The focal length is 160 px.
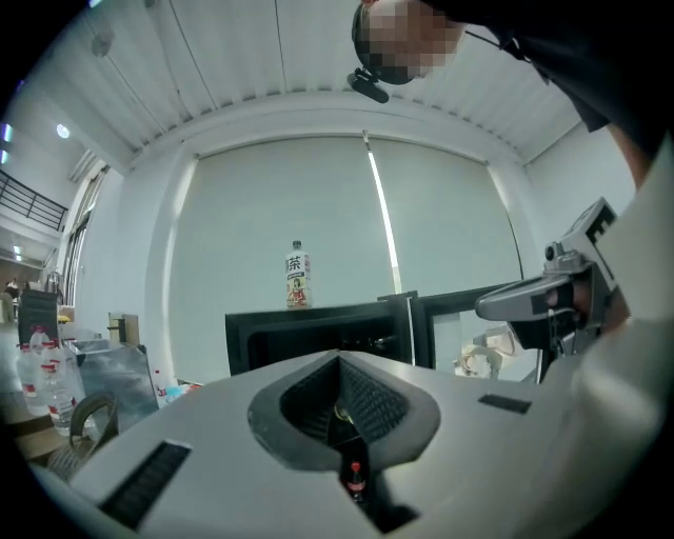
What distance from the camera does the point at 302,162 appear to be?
123.2 cm

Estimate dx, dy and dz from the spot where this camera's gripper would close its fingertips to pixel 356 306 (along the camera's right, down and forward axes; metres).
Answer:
(0.033, 0.023, 0.213)

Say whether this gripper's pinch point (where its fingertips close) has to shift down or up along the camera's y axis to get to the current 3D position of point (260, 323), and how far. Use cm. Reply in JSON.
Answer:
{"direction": "down", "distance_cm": 4.1}

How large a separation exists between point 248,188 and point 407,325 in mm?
1491

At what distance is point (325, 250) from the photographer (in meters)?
1.098

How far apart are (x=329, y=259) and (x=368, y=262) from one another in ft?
0.897

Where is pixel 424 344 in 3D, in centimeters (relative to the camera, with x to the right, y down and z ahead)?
(18.7, 15.8, 29.2)

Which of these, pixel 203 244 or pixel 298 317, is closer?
pixel 298 317

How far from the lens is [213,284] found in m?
1.016

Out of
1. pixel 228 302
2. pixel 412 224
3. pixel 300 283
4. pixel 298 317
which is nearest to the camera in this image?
pixel 298 317

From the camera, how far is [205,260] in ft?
3.429

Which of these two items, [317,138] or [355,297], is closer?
[355,297]

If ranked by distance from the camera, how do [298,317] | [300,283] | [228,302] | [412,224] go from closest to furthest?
1. [298,317]
2. [300,283]
3. [228,302]
4. [412,224]

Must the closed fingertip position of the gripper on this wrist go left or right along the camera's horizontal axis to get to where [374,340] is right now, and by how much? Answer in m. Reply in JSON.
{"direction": "right", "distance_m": 0.086}

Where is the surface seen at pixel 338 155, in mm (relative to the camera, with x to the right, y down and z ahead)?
(17, -1052, 1263)

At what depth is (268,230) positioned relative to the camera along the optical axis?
1108 millimetres

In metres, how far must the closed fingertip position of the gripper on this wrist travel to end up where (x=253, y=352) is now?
0.227

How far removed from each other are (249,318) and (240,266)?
0.975 meters

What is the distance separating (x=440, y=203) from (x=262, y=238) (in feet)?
5.085

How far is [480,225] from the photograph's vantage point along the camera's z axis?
1.243 m

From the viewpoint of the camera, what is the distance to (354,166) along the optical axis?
1.245 metres

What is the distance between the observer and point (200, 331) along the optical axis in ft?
3.110

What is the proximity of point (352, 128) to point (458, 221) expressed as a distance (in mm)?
1364

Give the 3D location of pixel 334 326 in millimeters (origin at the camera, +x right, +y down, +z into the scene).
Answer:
(-5, 114, 306)

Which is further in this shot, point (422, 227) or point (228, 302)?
point (422, 227)

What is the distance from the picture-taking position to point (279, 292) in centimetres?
103.4

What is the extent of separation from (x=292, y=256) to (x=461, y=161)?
7.412ft
